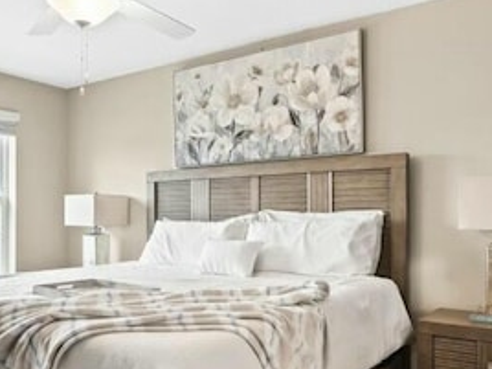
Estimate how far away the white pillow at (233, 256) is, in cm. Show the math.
Opposite edges: (200, 255), (257, 261)
Real span: about 35.7 cm
Span in pixels = sqrt((257 - 200)^2 + (261 - 255)^2) = 57 px
Focal length: about 530 px
Distance = focal length * real span / span in pixels = 530 * 35.7 / 57 = 331.9 cm
